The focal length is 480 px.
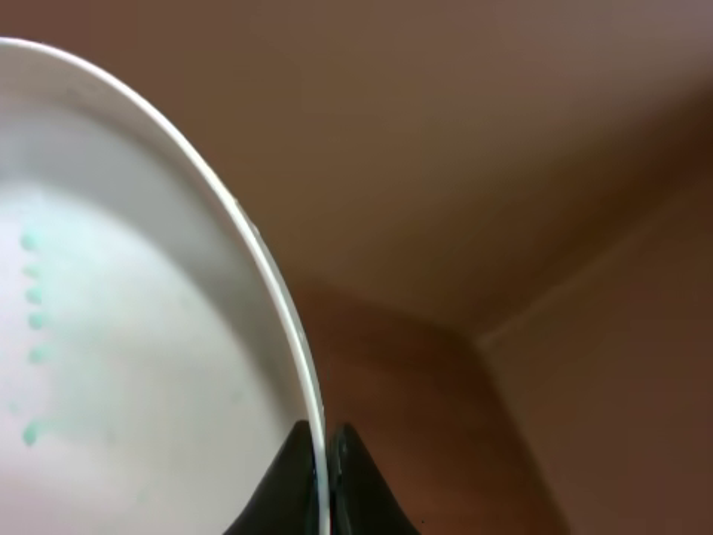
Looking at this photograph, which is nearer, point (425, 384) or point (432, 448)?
point (432, 448)

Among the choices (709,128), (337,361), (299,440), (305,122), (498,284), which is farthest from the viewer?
(498,284)

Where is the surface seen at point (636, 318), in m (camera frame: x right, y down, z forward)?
(0.419, 0.077, 0.751)

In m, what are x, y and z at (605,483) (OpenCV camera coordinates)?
(0.354, 0.309, 0.710)

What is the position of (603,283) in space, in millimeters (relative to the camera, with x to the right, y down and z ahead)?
(393, 25, 796)

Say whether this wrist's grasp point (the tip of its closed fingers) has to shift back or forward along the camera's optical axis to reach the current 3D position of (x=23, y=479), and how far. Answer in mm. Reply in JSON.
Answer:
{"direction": "forward", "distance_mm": 27}

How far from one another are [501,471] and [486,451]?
0.03 m

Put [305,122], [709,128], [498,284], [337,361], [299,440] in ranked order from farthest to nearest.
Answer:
[498,284], [709,128], [337,361], [305,122], [299,440]

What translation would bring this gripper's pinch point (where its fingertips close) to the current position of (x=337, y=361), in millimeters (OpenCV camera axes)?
(-17, 85, 517)

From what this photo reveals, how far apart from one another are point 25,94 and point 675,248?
0.84 metres

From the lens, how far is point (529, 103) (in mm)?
589

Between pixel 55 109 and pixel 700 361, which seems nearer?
pixel 55 109

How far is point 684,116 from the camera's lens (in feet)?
2.19

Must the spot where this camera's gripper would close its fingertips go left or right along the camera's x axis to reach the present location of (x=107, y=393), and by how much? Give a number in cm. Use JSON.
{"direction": "left", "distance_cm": 5.3}

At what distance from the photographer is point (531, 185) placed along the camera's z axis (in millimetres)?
693

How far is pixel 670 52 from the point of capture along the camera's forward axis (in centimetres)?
58.7

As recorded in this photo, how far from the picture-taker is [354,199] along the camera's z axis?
0.63 metres

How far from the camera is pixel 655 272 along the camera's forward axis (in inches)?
29.56

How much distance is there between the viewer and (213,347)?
0.333 ft

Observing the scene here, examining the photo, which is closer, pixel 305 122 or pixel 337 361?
pixel 305 122

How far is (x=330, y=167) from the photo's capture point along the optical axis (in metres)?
0.58

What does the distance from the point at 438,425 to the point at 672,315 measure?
376mm

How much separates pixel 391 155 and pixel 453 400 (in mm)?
384

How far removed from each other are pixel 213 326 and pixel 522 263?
0.79m

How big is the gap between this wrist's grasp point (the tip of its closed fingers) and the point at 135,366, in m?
0.05

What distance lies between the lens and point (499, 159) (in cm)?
64.3

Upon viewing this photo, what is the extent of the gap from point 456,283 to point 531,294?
0.14 metres
